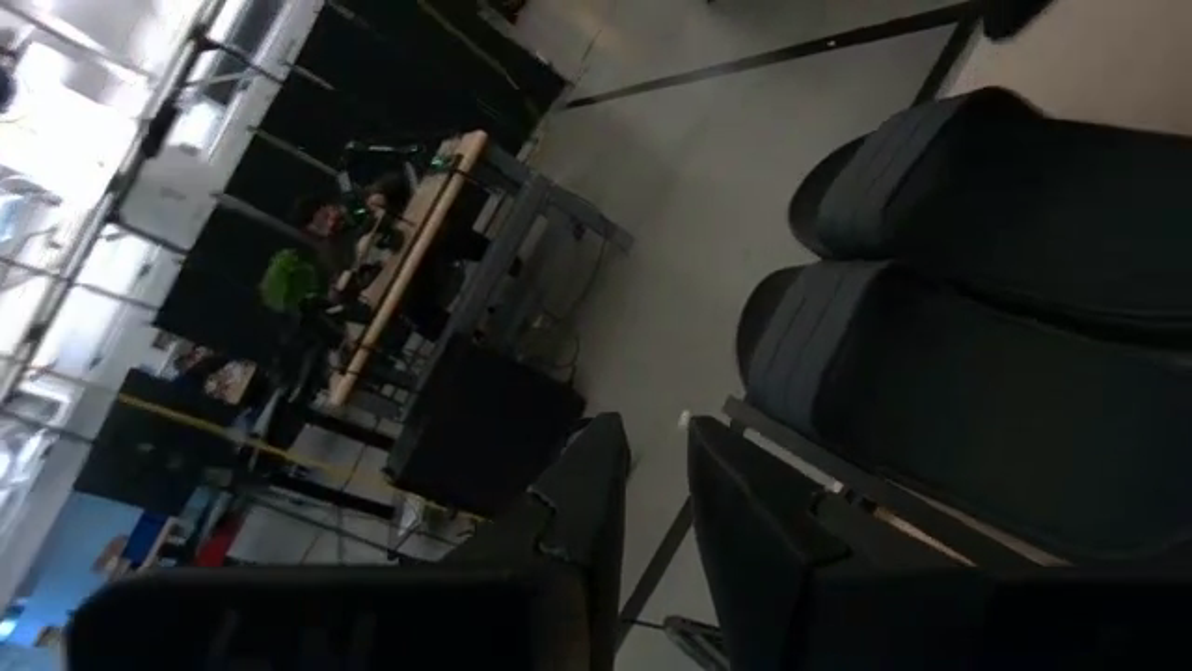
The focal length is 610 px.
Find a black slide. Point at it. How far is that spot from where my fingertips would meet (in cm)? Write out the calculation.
Where the fingertips would meet: pixel (656, 446), depth: about 11.0 cm
Black slide: pixel (1012, 416), depth: about 22.6 cm
Forward = object depth - fingertip depth = 22.6 - 11.0 = 11.6 cm
Right of the fingertips: about 14.6 cm
Down from the fingertips: about 1.0 cm
Total distance = sqrt(forward^2 + right^2 + down^2) = sqrt(11.6^2 + 14.6^2 + 1.0^2) = 18.7 cm
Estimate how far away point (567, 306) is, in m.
2.84
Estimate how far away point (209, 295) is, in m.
3.48
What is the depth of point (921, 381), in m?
0.26
